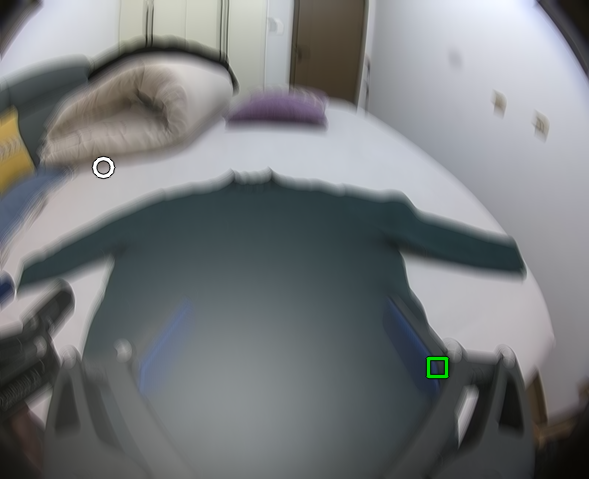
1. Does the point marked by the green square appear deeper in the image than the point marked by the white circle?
Nope.
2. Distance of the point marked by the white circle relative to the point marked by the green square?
Straight line: 109.2cm.
